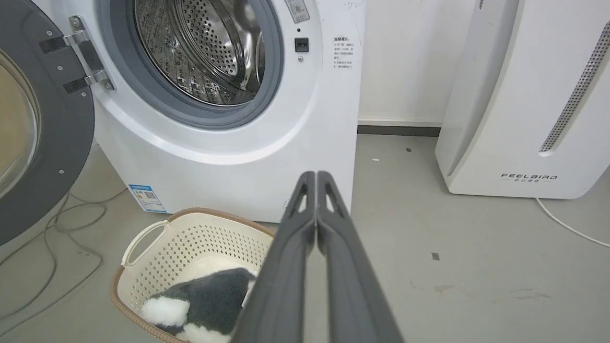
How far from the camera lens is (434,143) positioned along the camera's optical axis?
3.295ft

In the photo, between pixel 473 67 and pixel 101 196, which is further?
pixel 101 196

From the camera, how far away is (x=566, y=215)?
686mm

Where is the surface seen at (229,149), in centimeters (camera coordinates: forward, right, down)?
(58.6, -17.2, -5.2)

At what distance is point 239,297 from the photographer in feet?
1.518

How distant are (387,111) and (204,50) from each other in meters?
0.684

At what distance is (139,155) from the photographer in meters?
0.627

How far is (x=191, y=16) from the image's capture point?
733mm

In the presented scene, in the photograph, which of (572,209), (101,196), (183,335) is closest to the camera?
(183,335)

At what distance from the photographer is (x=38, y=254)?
29.07 inches

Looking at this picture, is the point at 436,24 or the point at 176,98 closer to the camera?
the point at 176,98

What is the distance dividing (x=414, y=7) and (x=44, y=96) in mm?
932

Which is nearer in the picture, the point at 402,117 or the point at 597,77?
the point at 597,77

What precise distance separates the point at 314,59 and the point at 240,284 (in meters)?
0.426

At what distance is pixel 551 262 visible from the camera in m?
0.595

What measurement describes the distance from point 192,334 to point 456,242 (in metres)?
0.640

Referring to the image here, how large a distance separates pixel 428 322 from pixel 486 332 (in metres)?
0.112

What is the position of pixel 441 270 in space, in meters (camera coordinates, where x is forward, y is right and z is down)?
(0.614, 0.329, 0.240)

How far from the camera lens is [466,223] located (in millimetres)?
706

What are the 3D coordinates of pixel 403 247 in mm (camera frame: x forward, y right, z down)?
(671, 258, 198)

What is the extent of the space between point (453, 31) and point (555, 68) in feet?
1.243

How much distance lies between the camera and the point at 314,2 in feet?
1.195

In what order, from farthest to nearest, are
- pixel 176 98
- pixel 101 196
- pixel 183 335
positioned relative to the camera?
1. pixel 101 196
2. pixel 176 98
3. pixel 183 335
